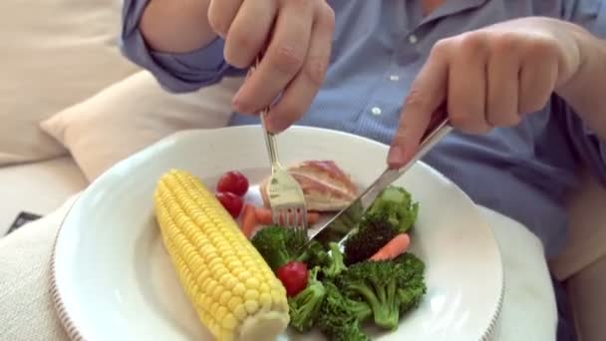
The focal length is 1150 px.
Q: How wide does the hand have to open to take the green vegetable located at (386, 287)?
A: Close to 53 millimeters.
Q: What's the actual width across the carrot slice located at (269, 220)?
A: roughly 12 millimeters
Q: What would you say the width of the fork is?
A: Something like 22 millimeters.
Q: need distance the green vegetable located at (386, 287) to the carrot slice located at (269, 220)
A: Somewhere around 114 millimeters.
